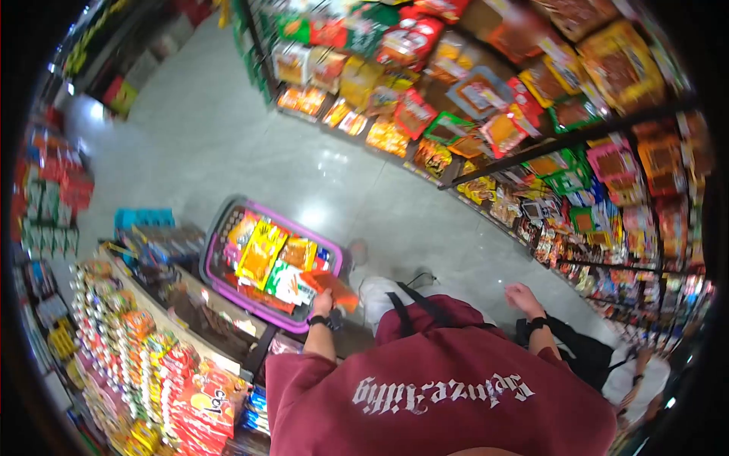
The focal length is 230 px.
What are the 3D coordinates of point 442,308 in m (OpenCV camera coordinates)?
(0.193, 0.204, 0.537)

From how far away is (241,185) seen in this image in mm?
1263

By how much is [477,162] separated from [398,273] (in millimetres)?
816

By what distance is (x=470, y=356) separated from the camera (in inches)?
11.12

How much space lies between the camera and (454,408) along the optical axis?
0.638 ft

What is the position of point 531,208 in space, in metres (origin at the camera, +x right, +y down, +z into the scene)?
(1.010, -0.113, 1.148)

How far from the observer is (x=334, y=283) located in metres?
0.83

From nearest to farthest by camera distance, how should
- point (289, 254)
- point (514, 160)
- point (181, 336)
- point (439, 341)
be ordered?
1. point (439, 341)
2. point (181, 336)
3. point (514, 160)
4. point (289, 254)

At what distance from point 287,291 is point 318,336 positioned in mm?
542

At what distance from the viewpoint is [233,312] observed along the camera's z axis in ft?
2.60

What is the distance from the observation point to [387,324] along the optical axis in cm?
55.5

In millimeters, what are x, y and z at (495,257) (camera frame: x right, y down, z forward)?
(911, 214, 1440)

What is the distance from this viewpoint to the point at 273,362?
1.284 ft

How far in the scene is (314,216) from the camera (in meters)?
1.35

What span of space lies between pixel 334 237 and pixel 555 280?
181.9 centimetres

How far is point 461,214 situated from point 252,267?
1267mm

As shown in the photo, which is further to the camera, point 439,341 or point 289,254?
point 289,254

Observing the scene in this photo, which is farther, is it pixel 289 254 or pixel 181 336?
pixel 289 254

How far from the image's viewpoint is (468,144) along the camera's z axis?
1099mm

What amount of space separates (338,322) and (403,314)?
0.577 ft

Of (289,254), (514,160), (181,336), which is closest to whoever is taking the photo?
(181,336)

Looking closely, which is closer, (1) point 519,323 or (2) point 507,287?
(1) point 519,323

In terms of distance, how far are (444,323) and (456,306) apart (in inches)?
3.11
